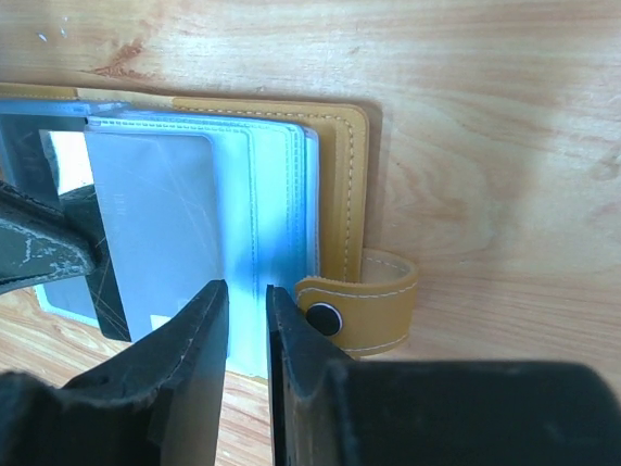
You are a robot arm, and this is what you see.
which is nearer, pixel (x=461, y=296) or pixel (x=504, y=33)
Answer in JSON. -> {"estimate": "pixel (x=504, y=33)"}
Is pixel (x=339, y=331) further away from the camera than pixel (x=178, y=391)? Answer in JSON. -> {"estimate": true}
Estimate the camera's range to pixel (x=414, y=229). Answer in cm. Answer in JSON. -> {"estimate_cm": 13.1}
